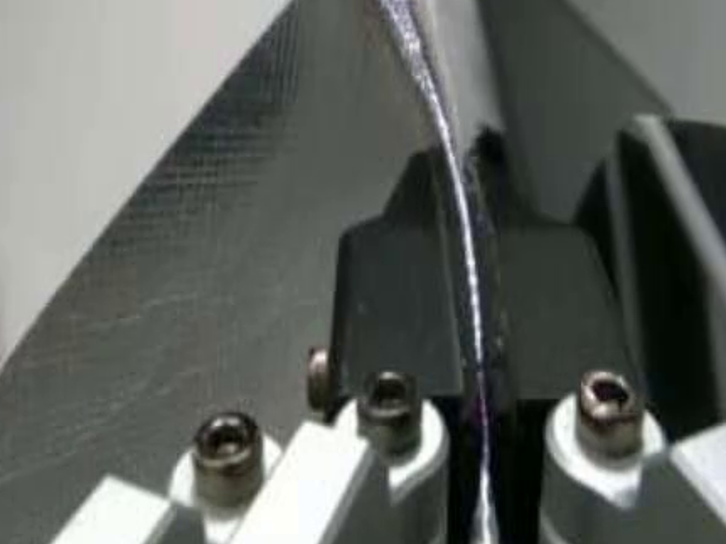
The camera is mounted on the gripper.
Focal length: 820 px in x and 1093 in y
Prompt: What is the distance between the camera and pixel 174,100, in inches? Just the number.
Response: 52.7

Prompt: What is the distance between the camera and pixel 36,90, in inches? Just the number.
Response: 61.9

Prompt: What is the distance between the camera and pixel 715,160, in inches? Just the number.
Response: 53.0

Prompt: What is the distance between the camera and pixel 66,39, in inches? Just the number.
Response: 60.2

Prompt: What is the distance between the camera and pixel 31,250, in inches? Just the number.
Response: 60.9

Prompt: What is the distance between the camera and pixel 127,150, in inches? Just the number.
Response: 55.1

